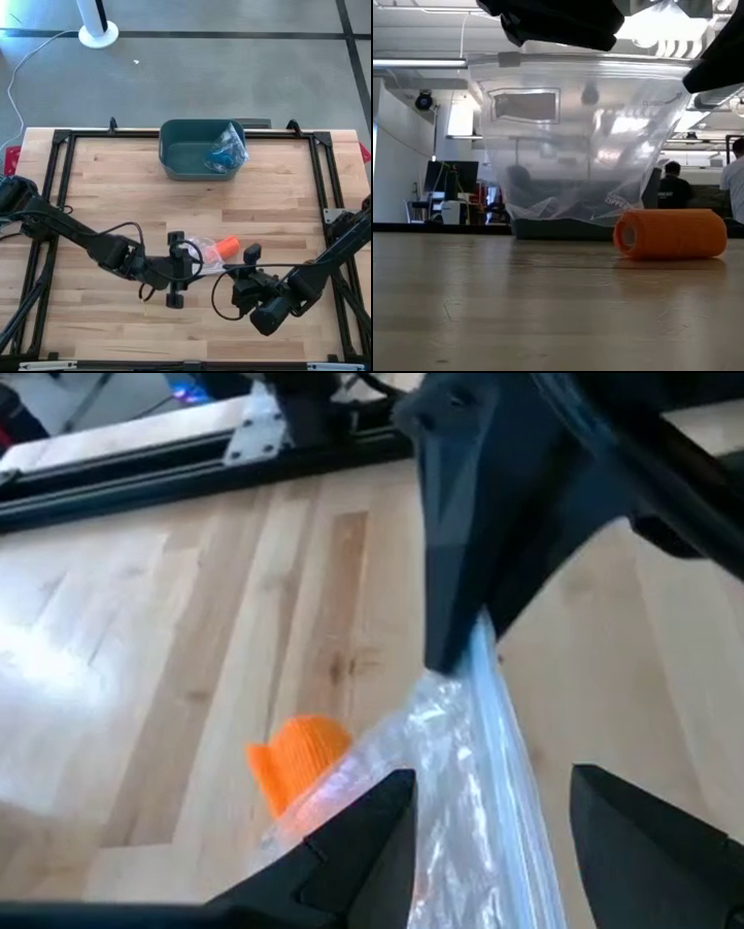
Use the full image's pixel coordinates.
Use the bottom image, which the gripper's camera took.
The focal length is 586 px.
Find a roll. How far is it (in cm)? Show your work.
Location: (296, 762)
Edges: (258, 786), (334, 720)
Apparent span = sqrt((334 - 258)^2 + (786 - 720)^2) = 101 px
Real span ≈ 4.7 cm
Depth = focal length * real span / apparent span = 586 * 4.7 / 101 = 27.3 cm
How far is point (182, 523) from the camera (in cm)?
49.8
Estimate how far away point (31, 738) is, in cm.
37.6
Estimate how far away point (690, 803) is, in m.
0.266
